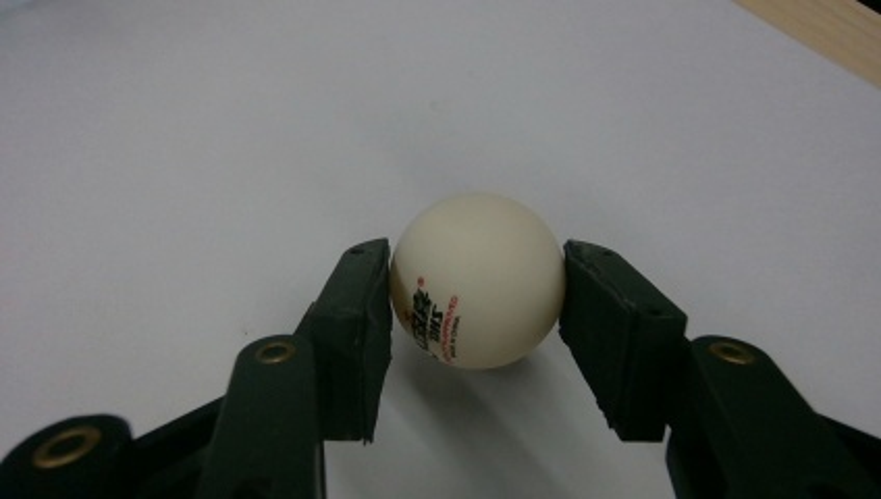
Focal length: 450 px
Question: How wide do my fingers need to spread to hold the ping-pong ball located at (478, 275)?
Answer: 3.4 centimeters.

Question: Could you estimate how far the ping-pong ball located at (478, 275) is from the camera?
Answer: 8.0 centimeters.

